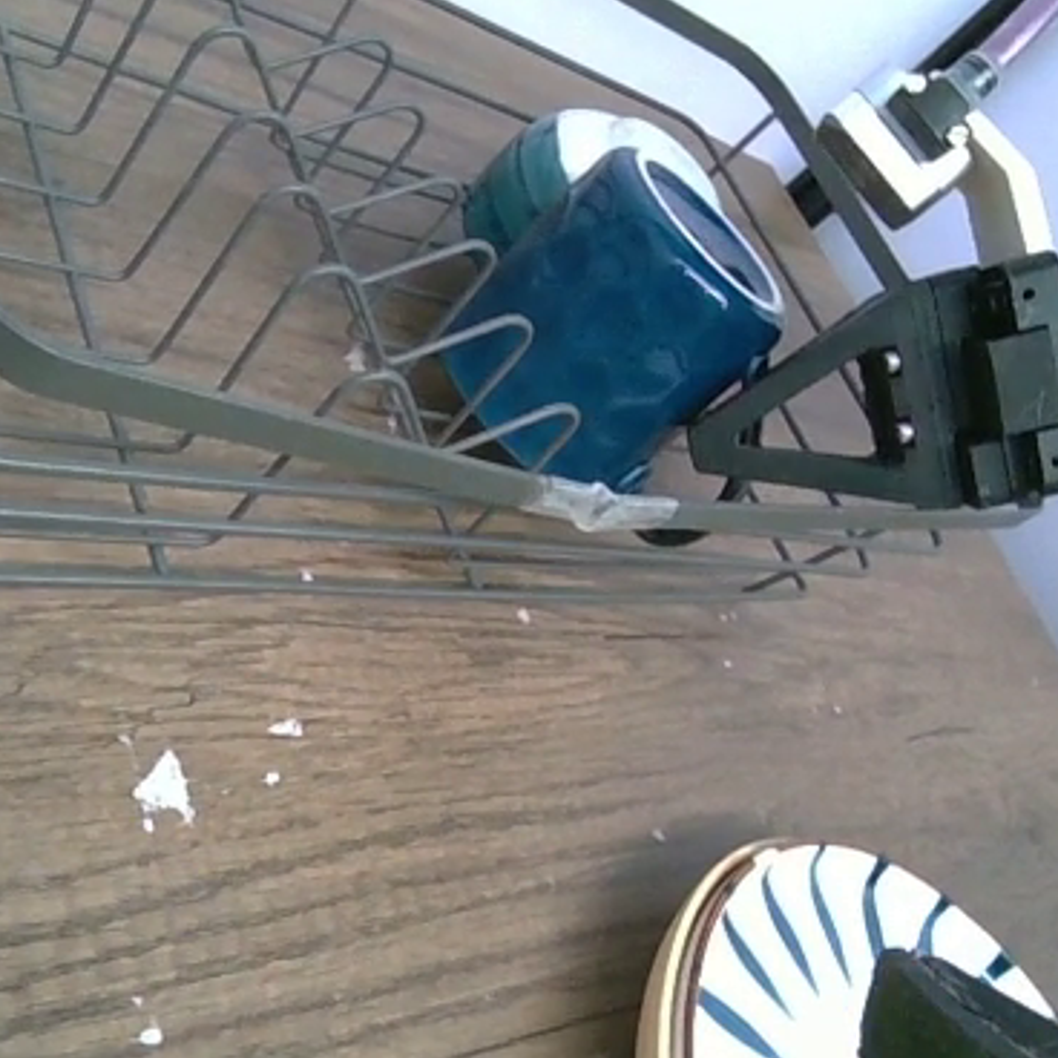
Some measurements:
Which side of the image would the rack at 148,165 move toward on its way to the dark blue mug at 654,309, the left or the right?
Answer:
right
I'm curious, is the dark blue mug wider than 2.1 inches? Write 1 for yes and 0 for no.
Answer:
1
